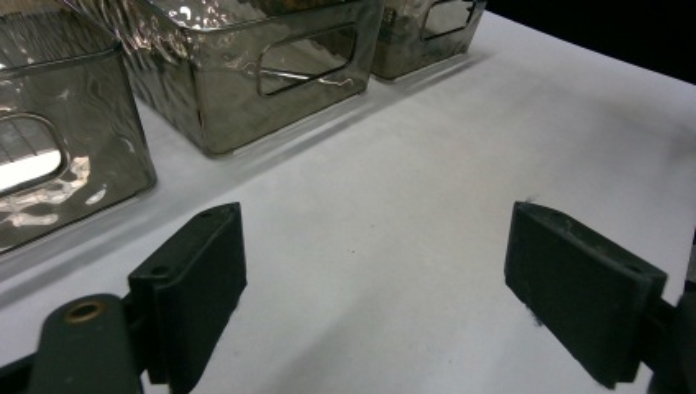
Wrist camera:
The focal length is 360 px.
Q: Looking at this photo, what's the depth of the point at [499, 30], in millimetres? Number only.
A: 466
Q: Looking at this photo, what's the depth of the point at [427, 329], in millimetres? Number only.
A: 158
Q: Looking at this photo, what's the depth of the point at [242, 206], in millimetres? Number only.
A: 193
